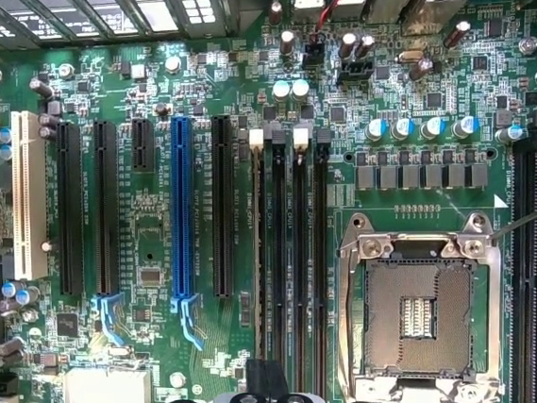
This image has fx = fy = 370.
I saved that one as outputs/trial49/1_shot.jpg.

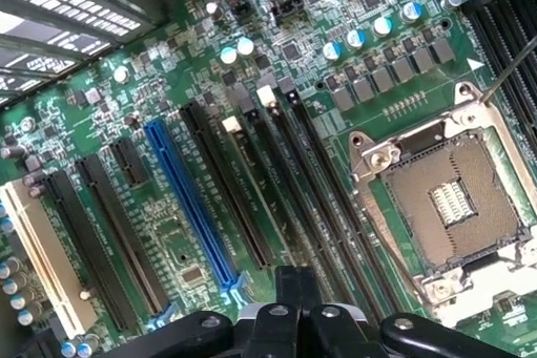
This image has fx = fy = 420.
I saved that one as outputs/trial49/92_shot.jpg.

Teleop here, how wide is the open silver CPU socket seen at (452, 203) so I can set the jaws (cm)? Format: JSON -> {"answer_cm": 8}
